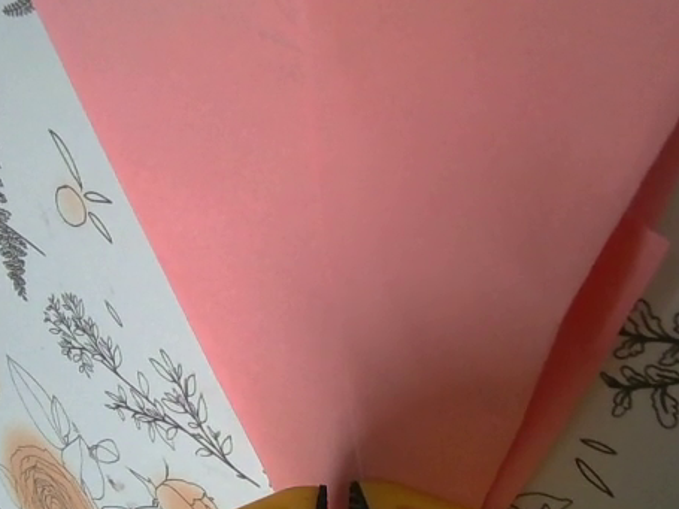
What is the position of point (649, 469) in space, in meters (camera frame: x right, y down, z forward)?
(0.036, 0.025, 0.065)

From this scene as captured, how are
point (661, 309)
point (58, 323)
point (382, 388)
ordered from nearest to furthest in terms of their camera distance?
point (661, 309) < point (382, 388) < point (58, 323)

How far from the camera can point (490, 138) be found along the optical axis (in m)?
0.064

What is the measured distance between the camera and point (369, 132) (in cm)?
7.1

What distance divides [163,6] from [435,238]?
49mm

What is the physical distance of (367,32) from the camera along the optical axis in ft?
0.222

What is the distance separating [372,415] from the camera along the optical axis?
0.273 ft

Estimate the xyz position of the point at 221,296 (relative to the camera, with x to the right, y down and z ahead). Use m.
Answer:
(-0.019, 0.007, 0.093)

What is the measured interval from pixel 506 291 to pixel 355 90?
30mm

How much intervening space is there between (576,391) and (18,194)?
10.8 cm

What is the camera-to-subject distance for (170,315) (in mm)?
102

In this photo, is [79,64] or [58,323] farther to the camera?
[58,323]

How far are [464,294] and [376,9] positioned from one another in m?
0.034

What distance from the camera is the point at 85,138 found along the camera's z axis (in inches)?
3.96

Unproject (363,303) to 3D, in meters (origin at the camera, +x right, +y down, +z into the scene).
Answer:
(0.003, 0.007, 0.078)

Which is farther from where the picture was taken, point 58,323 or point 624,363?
point 58,323

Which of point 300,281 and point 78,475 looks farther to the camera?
point 78,475

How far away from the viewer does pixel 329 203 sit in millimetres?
77

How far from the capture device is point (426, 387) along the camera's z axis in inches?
3.05

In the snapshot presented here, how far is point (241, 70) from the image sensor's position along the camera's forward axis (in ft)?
0.257

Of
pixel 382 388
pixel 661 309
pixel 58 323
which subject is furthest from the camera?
pixel 58 323

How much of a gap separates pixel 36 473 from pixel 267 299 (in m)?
0.107
